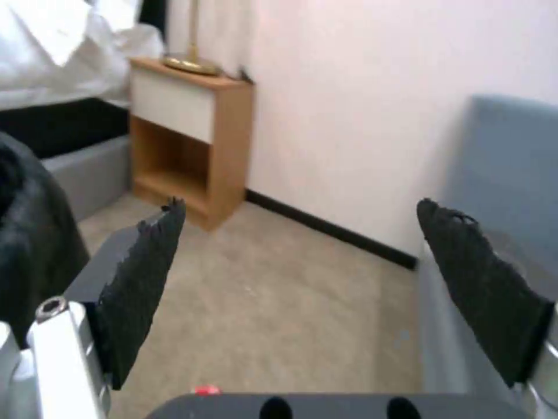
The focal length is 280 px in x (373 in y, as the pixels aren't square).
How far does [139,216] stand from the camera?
3.730 ft

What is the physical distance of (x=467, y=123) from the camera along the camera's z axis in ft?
3.164

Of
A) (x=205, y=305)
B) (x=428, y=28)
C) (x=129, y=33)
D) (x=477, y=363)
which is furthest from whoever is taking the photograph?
(x=129, y=33)

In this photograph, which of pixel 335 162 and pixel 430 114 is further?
pixel 335 162

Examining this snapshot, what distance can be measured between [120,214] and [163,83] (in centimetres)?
42.3

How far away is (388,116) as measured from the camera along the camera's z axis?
1.121 meters

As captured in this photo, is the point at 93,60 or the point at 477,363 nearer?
the point at 477,363

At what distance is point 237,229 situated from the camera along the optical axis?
3.977ft

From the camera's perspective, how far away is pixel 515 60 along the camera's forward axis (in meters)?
0.935

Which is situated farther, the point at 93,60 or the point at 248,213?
the point at 248,213

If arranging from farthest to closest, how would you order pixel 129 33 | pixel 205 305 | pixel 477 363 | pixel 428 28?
pixel 129 33 → pixel 428 28 → pixel 205 305 → pixel 477 363

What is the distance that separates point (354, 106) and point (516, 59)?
0.529 metres

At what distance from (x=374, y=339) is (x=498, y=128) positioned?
62.9 centimetres

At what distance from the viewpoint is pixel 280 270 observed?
1.056 m

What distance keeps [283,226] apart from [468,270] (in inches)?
47.92

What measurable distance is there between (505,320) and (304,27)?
1223mm

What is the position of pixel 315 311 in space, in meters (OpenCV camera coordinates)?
(0.118, 0.251, 0.924)

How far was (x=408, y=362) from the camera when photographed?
0.832 meters

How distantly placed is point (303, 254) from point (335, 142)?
386mm

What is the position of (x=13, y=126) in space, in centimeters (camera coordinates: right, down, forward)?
(-77.9, -18.0, 82.8)

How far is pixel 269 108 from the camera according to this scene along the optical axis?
4.249 feet

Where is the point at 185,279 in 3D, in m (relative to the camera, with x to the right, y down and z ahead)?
(-0.305, 0.171, 0.924)

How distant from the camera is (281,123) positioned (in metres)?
1.289
